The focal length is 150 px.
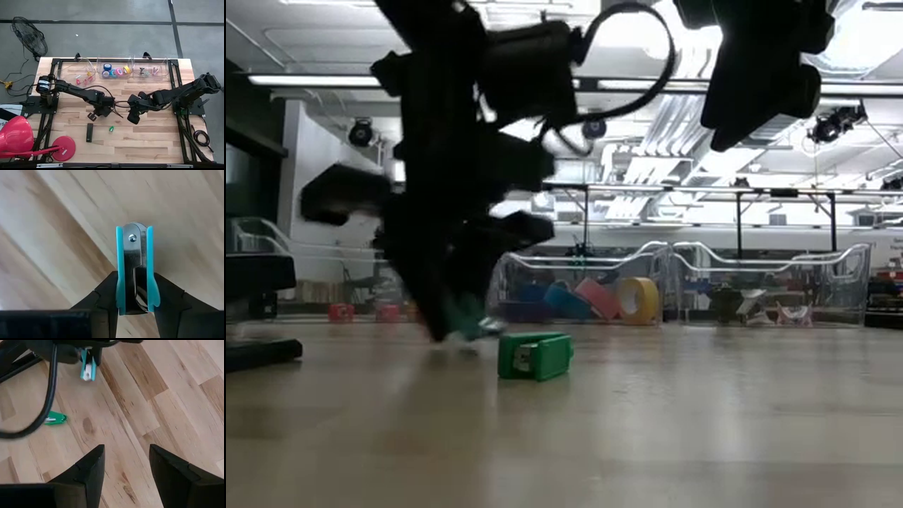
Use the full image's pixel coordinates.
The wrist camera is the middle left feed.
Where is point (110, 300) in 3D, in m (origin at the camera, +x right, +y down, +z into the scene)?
(0.000, 0.020, 0.066)

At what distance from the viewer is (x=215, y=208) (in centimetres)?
10.4

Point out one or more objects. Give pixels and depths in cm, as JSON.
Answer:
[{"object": "teal staple remover", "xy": [134, 269], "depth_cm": 9.3}]

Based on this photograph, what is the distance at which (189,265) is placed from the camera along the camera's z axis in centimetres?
11.0

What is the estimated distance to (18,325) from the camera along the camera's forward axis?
0.037 m

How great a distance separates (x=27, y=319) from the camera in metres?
0.036

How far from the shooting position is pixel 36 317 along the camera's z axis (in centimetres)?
3.6

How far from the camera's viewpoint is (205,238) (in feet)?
0.350

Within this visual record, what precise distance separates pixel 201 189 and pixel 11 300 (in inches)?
6.50

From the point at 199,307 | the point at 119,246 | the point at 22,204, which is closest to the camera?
the point at 199,307

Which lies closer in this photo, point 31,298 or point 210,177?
point 210,177

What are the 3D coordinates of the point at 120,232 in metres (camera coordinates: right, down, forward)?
(0.005, -0.013, 0.093)

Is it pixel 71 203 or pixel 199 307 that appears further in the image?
pixel 71 203

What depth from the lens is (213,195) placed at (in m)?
0.103

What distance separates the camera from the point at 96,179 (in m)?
0.107

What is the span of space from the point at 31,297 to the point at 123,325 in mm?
75

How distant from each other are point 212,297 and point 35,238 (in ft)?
0.466

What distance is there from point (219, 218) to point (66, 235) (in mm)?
113
